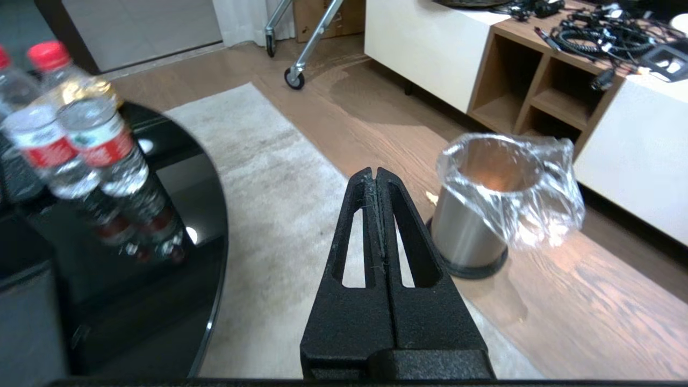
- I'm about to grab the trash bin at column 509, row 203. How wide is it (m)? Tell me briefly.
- The trash bin at column 509, row 203 is approximately 0.299 metres in width.
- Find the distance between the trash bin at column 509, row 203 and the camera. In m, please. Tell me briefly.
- The camera sees the trash bin at column 509, row 203 at a depth of 0.677 metres.
